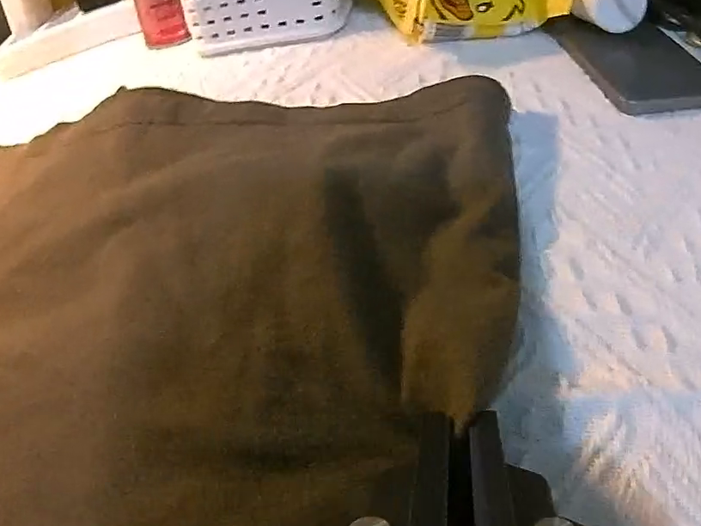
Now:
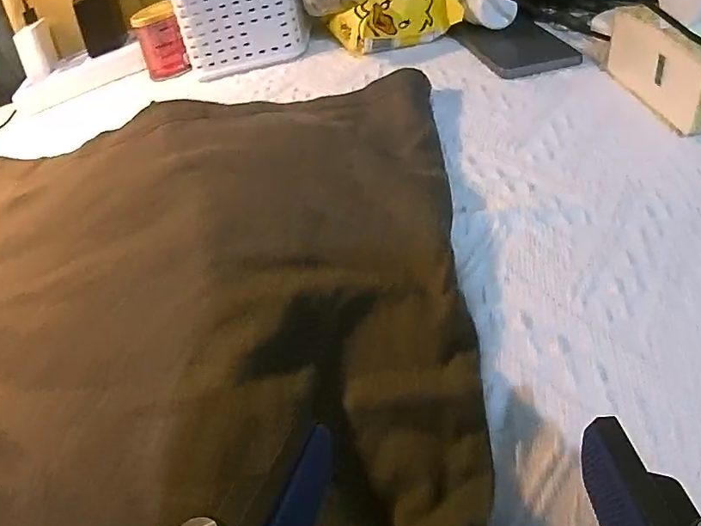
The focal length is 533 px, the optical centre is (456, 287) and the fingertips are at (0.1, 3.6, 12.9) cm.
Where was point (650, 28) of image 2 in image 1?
out of view
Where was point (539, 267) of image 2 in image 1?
[671, 518]
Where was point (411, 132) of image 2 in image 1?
[473, 193]
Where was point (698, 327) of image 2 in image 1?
out of view
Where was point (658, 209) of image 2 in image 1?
out of view
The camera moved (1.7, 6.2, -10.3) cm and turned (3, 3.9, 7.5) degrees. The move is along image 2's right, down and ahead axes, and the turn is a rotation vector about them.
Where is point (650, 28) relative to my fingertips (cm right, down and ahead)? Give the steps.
Match in image 1: out of view, so can't triangulate
Depth ≈ 26.6 cm
Right of the camera ≈ 11.2 cm
Down from the camera ≈ -14.9 cm
From the fingertips = (right, down, depth) - fingertips = (11.2, -14.9, 26.6) - (0.1, 3.6, 12.9) = (11.1, -18.5, 13.7) cm
Between the fingers? no
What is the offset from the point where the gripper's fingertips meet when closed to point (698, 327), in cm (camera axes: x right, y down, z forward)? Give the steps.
Match in image 1: out of view, so can't triangulate
Depth ≈ 18.9 cm
Right of the camera ≈ 9.3 cm
Down from the camera ≈ 1.5 cm
From the fingertips = (right, down, depth) - fingertips = (9.3, 1.5, 18.9) - (0.1, 3.6, 12.9) = (9.2, -2.1, 6.0) cm
Between the fingers? no
